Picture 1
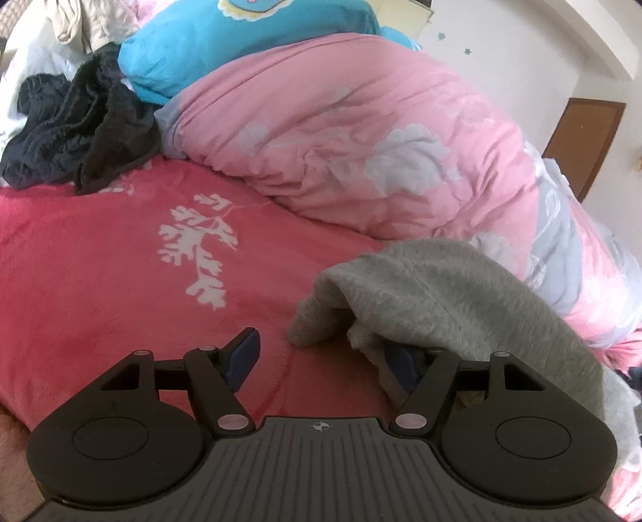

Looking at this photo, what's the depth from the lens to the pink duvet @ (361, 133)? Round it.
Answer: Approx. 13 inches.
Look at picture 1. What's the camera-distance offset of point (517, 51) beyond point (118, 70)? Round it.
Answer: Approx. 59 inches.
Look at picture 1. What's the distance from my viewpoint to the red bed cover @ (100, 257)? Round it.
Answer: Approx. 6 inches.
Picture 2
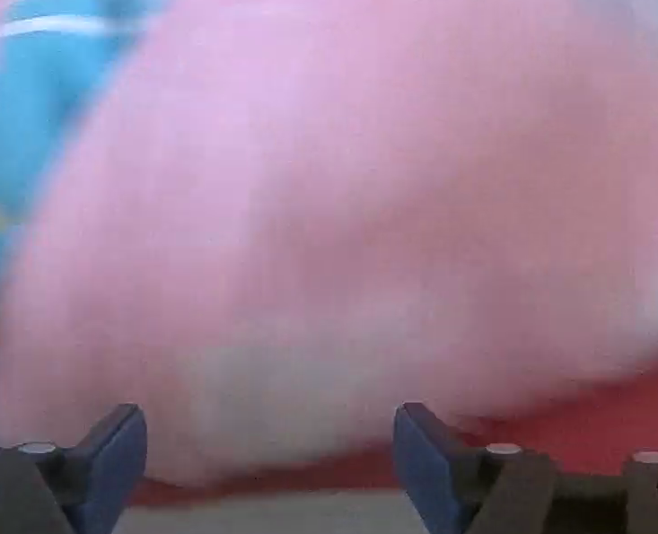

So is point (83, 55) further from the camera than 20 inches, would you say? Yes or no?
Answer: No.
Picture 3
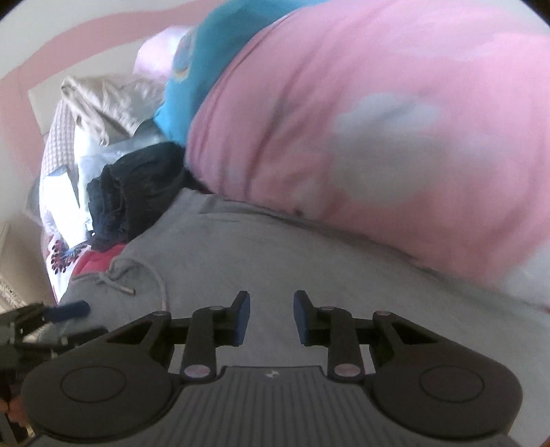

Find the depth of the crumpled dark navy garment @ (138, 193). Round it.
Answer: Approx. 13 inches.
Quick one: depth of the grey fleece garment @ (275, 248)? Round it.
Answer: Approx. 11 inches.
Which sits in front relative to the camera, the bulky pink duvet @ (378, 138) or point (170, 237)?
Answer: The bulky pink duvet @ (378, 138).
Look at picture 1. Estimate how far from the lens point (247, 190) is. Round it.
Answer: Approx. 15 inches.
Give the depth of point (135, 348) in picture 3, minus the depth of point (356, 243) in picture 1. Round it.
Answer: -13 inches.
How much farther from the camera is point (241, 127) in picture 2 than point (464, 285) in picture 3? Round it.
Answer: 4 inches.
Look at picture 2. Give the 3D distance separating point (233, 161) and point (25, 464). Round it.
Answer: Approx. 9 inches.
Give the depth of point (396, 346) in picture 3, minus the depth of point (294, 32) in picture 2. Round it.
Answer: -9 inches.
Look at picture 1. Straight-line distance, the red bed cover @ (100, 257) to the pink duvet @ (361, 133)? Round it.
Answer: Approx. 12 inches.
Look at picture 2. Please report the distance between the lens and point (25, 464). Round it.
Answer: Approx. 3 inches.
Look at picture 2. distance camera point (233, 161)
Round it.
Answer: Approx. 12 inches.
